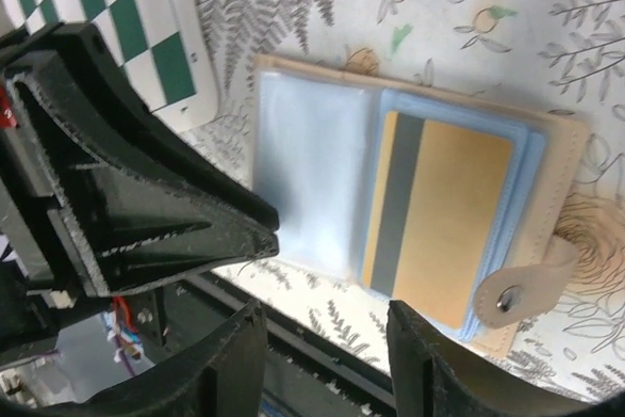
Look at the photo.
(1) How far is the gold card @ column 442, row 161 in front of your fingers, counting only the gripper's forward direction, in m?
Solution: 0.063 m in the pointing direction.
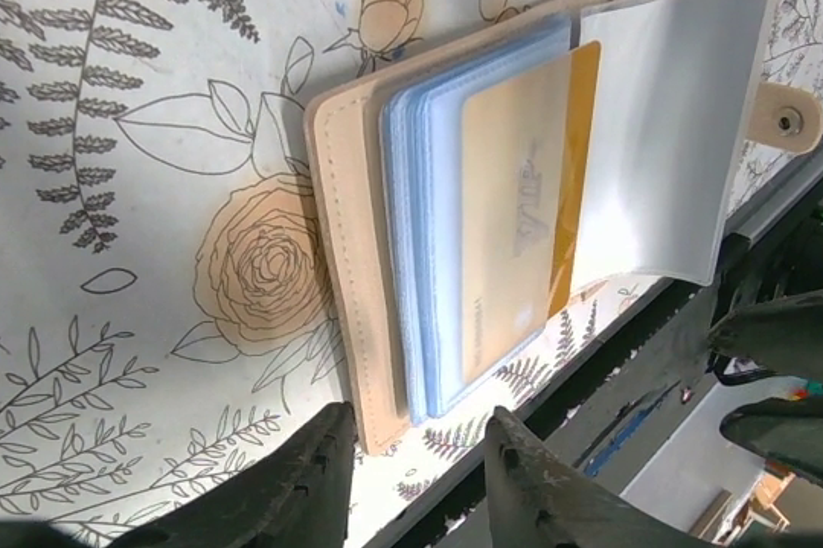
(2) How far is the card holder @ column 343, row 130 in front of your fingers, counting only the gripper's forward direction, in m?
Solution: 0.032 m in the pointing direction.
